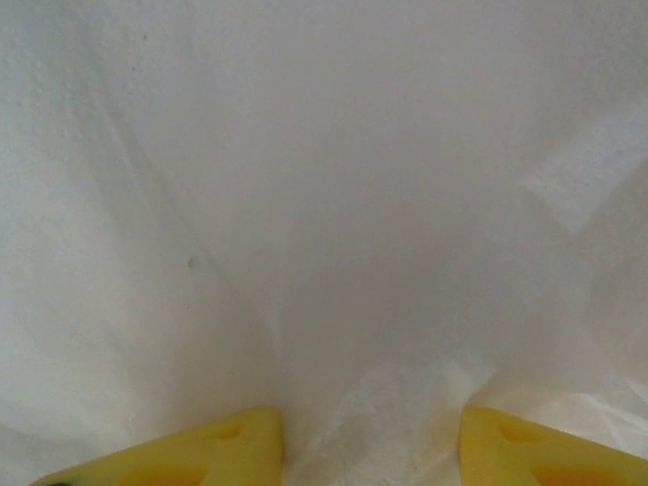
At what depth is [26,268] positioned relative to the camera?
0.079m

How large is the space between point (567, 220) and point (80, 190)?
2.88 inches

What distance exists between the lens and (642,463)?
2.57 inches

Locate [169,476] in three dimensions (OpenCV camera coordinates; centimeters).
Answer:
(-2.1, 3.2, 7.2)

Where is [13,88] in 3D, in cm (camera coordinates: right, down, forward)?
(-4.3, -2.1, 7.4)

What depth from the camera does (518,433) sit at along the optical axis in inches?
3.01

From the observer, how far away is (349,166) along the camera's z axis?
0.249 ft

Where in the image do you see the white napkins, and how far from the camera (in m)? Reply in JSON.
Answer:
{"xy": [357, 165], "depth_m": 0.076}

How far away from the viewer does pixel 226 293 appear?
0.080 metres

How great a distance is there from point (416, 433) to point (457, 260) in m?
0.030

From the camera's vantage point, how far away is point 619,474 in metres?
0.063

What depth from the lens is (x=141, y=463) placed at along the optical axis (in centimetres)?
7.2

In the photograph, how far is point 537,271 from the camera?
79 mm

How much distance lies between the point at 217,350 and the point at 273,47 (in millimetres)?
46
